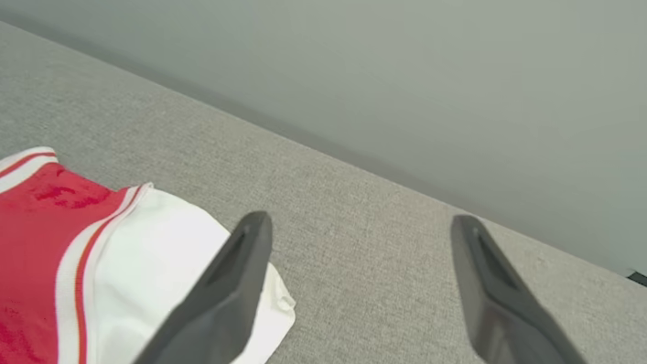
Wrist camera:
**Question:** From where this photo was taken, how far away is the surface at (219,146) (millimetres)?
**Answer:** The surface at (219,146) sits about 339 mm away.

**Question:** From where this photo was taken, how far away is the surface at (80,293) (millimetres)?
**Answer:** The surface at (80,293) sits about 227 mm away.

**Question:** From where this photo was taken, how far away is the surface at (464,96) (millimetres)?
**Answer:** The surface at (464,96) sits about 490 mm away.

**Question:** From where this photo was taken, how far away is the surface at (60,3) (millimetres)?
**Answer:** The surface at (60,3) sits about 624 mm away.

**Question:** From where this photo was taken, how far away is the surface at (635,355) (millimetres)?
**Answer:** The surface at (635,355) sits about 298 mm away.

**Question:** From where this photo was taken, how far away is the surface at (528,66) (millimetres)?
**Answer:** The surface at (528,66) sits about 439 mm away.

